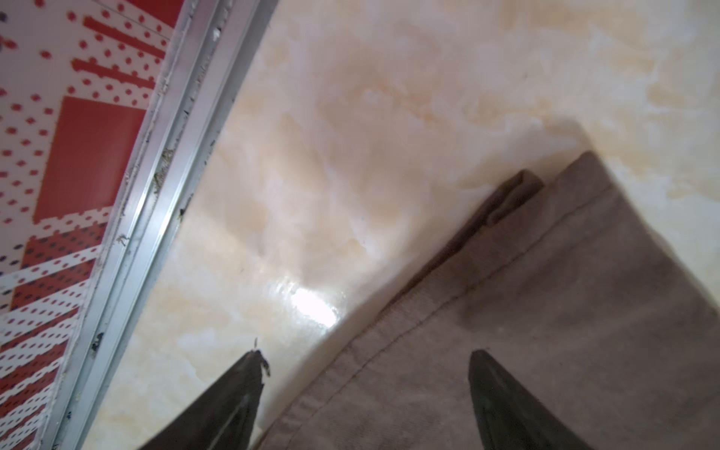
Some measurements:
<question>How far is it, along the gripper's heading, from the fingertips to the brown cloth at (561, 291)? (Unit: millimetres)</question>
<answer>Looks like 24 mm.</answer>
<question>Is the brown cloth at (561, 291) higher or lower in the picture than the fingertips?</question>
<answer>In the picture, the brown cloth at (561, 291) appears higher than the fingertips.</answer>
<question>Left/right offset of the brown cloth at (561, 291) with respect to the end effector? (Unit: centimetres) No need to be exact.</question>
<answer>It's 9 cm to the right.</answer>
